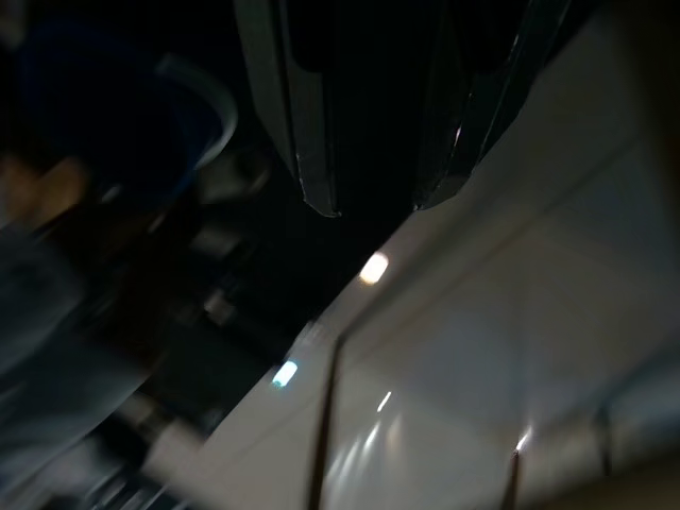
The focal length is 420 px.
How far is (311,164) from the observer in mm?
85

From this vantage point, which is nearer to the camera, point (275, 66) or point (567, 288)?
point (275, 66)

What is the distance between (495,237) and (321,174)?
0.838m

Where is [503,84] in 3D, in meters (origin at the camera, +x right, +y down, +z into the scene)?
(0.027, -0.029, 0.070)

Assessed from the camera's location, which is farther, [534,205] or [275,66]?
[534,205]

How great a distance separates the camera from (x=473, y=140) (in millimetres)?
80

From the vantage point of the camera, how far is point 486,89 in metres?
0.071

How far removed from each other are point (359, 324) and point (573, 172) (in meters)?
0.619

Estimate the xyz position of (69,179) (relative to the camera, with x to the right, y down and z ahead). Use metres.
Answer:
(-0.574, -0.170, 0.879)

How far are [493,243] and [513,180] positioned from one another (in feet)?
0.458

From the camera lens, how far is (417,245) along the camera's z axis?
92.3 cm

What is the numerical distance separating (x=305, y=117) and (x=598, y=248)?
902 mm

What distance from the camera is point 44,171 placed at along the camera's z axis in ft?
2.921

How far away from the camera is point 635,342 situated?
0.888m

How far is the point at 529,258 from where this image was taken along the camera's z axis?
86.6 cm

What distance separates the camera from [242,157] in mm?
917

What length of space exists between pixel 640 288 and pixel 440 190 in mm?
933

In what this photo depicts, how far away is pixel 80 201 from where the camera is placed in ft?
2.800

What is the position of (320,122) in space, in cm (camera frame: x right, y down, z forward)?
(-0.4, -2.5, 7.8)

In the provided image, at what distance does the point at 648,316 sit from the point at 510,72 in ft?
3.269
